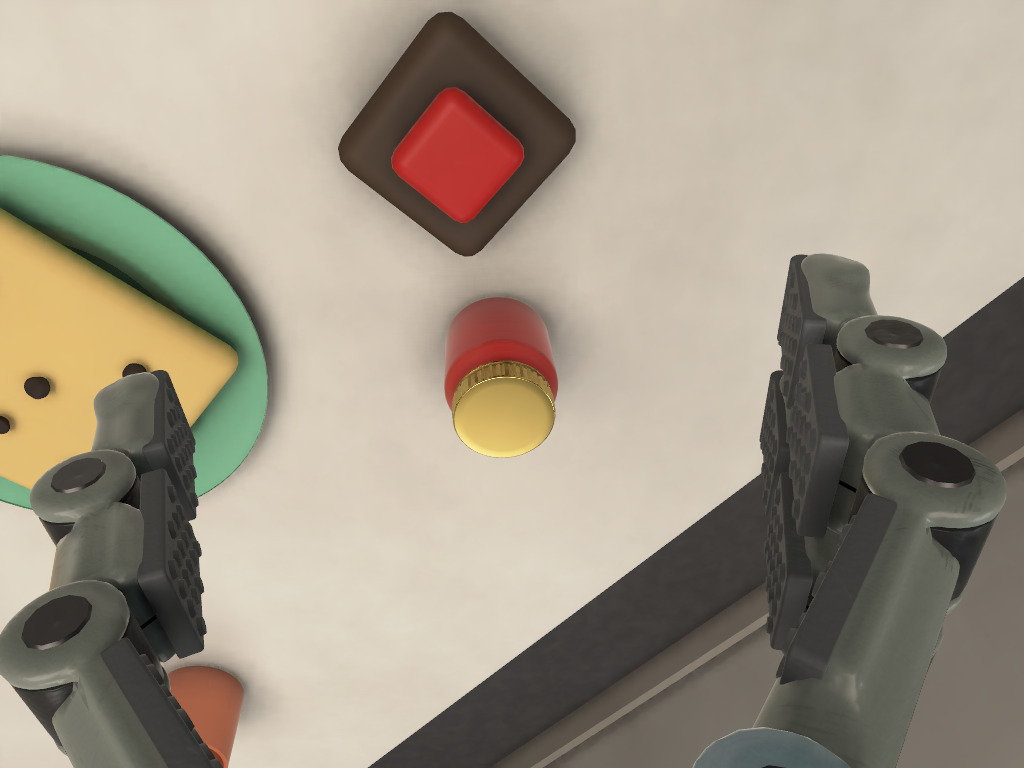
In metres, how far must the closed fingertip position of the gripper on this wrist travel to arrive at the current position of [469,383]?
0.308

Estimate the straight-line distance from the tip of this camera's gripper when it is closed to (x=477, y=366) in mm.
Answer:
321

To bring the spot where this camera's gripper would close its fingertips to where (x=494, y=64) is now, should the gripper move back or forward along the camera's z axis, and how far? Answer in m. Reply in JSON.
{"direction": "forward", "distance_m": 0.256}

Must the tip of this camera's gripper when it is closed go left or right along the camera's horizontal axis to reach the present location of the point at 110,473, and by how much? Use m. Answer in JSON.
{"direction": "left", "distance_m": 0.056}

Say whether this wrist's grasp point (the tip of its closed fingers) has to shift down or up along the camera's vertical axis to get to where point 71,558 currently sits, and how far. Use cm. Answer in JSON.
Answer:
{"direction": "down", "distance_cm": 2.6}

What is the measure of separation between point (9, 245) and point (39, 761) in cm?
68.1

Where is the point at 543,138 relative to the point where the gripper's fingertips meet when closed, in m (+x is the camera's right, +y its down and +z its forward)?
(0.025, -0.143, 0.277)

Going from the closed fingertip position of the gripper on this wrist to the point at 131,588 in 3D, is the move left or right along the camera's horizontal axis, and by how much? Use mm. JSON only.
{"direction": "left", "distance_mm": 45}

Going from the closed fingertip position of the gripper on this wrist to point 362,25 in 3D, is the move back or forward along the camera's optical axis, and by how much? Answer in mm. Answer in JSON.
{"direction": "forward", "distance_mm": 275}

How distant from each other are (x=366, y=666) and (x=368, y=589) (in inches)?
4.78

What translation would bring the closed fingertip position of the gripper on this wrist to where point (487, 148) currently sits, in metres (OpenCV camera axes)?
(-0.007, -0.130, 0.254)

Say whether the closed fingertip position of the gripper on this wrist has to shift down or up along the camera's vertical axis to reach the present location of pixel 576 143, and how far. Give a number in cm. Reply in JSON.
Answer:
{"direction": "up", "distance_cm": 15.5}

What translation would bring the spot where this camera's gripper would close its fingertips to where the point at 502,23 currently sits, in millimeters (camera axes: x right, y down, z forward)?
(1, -212, 279)

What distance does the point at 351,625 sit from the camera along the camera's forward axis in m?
0.721

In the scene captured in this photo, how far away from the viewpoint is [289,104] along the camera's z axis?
0.442m

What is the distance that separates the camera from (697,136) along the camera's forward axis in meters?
0.470

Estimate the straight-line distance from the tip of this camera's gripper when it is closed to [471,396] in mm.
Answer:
307

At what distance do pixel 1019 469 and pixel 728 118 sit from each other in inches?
60.84

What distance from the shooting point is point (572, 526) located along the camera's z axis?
2.176 feet

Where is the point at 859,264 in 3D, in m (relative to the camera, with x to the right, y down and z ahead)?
(0.062, -0.021, 0.128)
